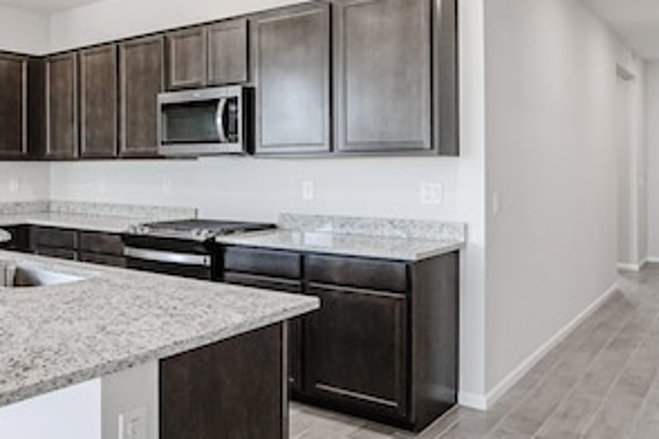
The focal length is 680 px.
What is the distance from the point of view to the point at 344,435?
328 cm

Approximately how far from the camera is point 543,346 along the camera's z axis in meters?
4.65

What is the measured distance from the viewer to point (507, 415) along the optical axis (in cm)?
360

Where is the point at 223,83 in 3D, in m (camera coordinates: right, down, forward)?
(-0.67, -0.84, 4.08)

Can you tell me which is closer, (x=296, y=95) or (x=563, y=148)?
(x=296, y=95)

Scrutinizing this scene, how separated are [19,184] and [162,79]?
81.3 inches

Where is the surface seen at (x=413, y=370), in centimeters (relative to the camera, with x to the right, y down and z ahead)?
(37, 69, 324)

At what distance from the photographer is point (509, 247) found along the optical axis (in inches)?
157

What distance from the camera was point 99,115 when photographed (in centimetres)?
488

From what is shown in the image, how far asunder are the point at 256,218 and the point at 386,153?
50.8 inches

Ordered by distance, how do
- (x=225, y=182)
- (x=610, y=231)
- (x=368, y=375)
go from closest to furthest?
(x=368, y=375)
(x=225, y=182)
(x=610, y=231)

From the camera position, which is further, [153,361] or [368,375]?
[368,375]

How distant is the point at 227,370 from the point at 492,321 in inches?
87.3

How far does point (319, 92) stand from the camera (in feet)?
12.1

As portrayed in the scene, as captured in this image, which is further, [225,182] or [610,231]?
[610,231]

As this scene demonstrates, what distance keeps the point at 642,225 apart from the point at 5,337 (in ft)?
27.9

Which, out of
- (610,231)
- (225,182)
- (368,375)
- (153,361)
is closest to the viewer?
(153,361)

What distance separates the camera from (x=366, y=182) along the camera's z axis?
3981 mm

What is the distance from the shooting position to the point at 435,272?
11.2ft

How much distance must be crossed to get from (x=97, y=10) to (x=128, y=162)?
1.29 meters

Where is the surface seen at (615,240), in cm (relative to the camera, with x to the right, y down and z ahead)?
(276, 19, 699)

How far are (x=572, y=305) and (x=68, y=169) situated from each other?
167 inches

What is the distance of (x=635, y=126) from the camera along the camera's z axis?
8.32 meters
